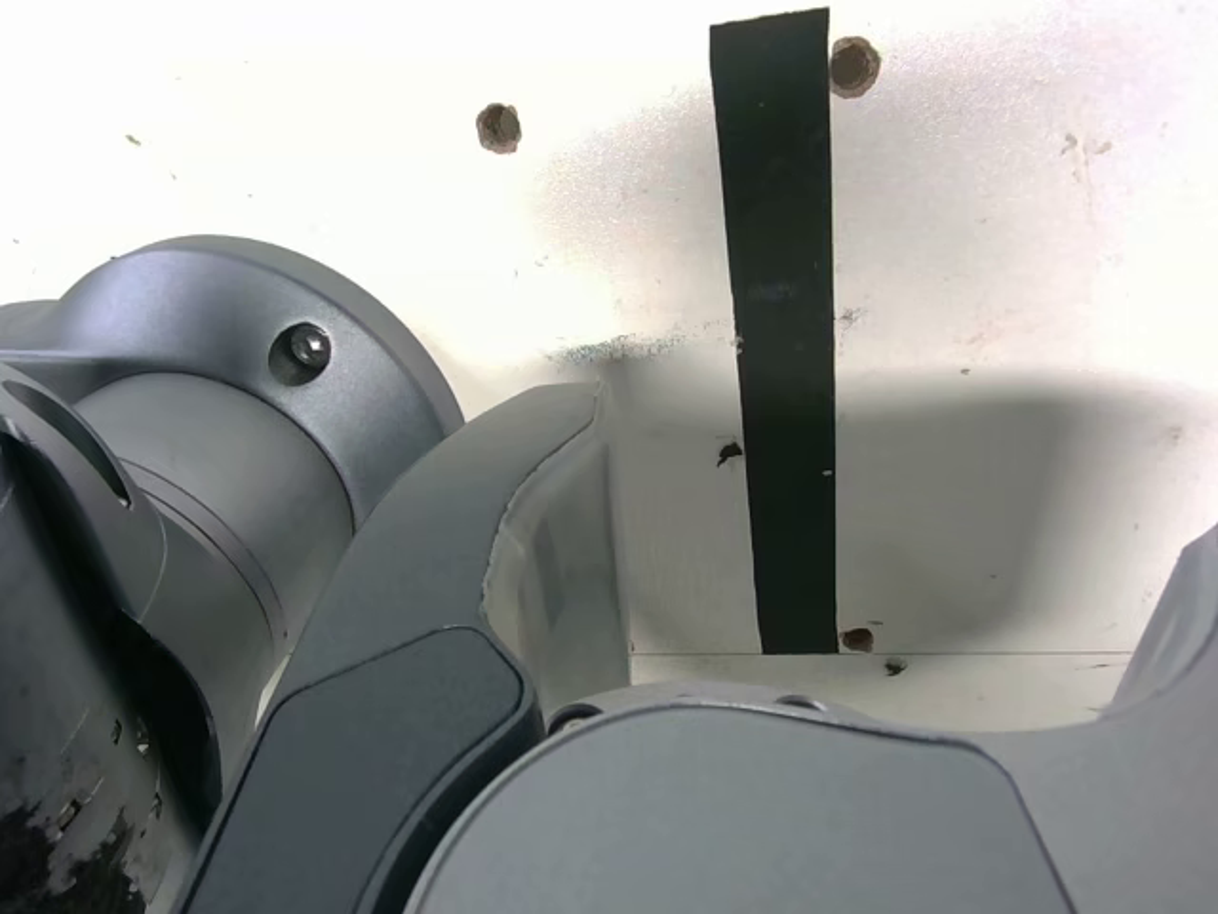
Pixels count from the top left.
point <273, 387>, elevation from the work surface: 2.2 centimetres
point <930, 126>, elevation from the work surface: 0.0 centimetres
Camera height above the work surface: 14.8 centimetres
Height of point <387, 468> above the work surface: 1.8 centimetres
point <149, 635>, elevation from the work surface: 8.2 centimetres
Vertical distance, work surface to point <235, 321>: 1.7 centimetres
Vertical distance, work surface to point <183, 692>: 8.1 centimetres
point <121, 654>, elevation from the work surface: 8.4 centimetres
